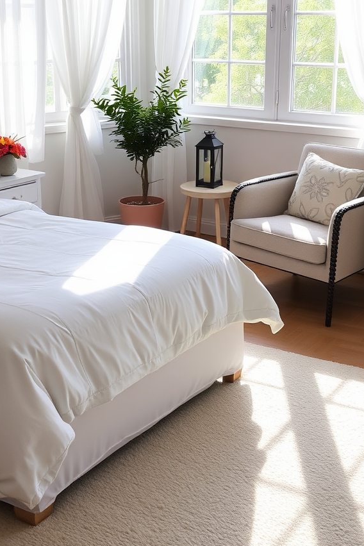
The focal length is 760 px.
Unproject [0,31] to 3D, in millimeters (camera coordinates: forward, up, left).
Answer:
(4669, 1521, 1144)

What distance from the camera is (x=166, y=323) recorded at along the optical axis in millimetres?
2750

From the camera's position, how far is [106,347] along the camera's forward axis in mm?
2488

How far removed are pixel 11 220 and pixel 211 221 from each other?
7.43 feet

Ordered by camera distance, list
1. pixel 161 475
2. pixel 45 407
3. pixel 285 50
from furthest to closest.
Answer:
1. pixel 285 50
2. pixel 161 475
3. pixel 45 407

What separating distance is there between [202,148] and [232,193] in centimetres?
68

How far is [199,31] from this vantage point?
528 cm

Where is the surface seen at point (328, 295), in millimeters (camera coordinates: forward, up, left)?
(3919, -115, -754)

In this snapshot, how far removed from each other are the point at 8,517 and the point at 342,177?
103 inches

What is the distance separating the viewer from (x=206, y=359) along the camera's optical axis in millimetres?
3112

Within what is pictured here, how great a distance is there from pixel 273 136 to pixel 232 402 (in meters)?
2.42

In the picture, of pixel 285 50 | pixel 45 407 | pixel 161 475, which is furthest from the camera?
pixel 285 50

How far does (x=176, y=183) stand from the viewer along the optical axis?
5454 mm

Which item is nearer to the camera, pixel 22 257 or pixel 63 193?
pixel 22 257

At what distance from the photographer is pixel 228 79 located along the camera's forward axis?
5249mm

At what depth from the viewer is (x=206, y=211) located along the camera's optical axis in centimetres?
559

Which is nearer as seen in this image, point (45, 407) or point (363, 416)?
point (45, 407)

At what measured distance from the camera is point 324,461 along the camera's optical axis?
2780 millimetres

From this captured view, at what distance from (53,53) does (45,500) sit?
3376mm

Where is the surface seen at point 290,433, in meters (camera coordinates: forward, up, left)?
(2.96, -0.61, -0.42)

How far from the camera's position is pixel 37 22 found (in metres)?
4.77

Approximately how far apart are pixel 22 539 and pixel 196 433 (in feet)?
2.73

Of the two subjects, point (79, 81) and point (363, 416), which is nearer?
point (363, 416)
